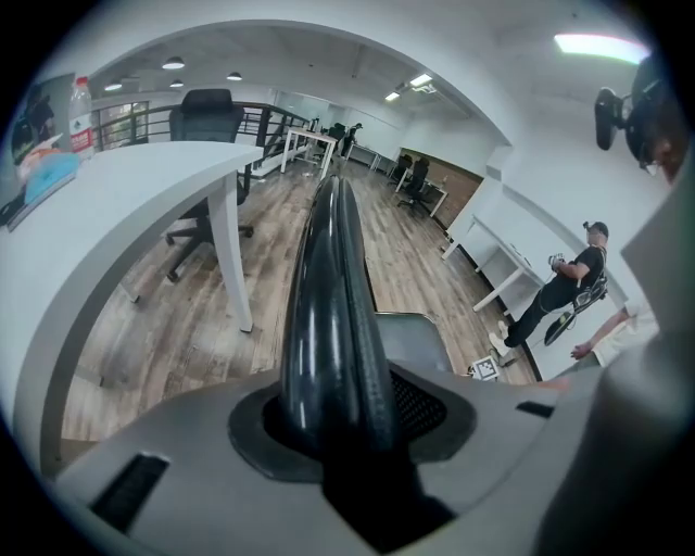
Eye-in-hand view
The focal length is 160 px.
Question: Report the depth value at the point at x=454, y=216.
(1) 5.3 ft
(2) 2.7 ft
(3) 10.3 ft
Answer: (3) 10.3 ft

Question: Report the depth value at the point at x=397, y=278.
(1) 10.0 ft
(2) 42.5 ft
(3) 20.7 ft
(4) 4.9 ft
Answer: (4) 4.9 ft

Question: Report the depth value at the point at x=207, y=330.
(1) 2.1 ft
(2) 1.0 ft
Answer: (1) 2.1 ft

